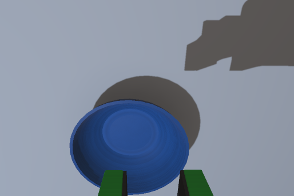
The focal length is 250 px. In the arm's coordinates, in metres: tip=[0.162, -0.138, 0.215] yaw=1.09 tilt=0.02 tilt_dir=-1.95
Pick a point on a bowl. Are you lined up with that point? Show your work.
Bowl: at (130, 144)
Going straight down, the gripper lands at: (147, 83)
Offset right in the picture ≈ -0.018 m
Offset up in the picture ≈ -0.075 m
Picture right, in the arm's axes = (cos(yaw), sin(yaw)) = (cos(1.09), sin(1.09)) = (0.462, 0.887)
Picture up, in the arm's axes = (-sin(yaw), cos(yaw)) = (-0.887, 0.462)
Move = offset right × picture right + offset up × picture up = -0.018 × (0.462, 0.887) + (-0.075) × (-0.887, 0.462) = (0.058, -0.051) m
New position = tip + move = (0.162, -0.138) + (0.058, -0.051) = (0.220, -0.189) m
Distance to move = √(0.058² + (-0.051)²) = 0.077 m
Lined up (within 0.02 m)? 0.077 ≥ 0.02, so no
